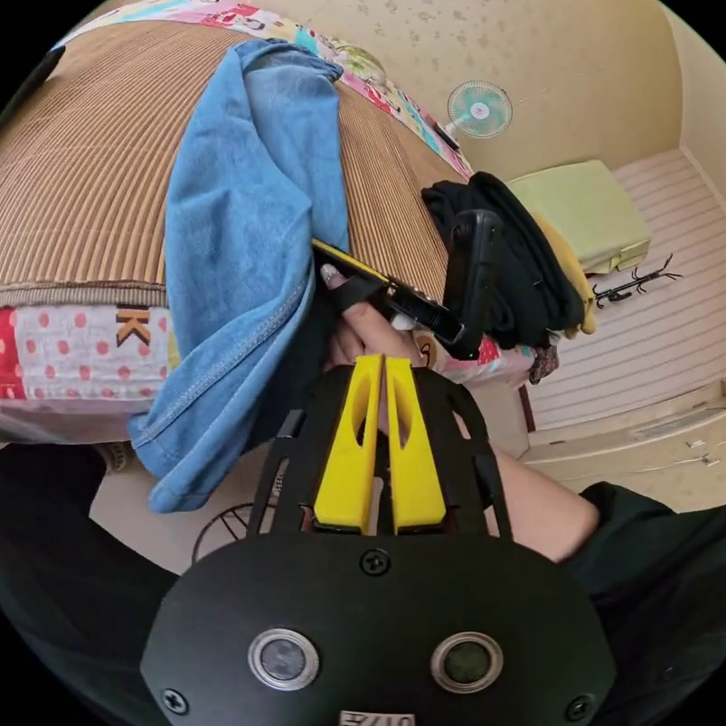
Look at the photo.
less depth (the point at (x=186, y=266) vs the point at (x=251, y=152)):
the point at (x=186, y=266)
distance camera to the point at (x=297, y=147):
24 centimeters
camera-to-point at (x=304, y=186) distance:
23 centimeters
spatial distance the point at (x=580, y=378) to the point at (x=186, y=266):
253 centimeters
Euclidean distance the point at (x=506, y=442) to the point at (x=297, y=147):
207 centimeters
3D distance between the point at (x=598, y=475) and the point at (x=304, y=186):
163 centimeters
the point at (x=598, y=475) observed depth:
89 centimeters
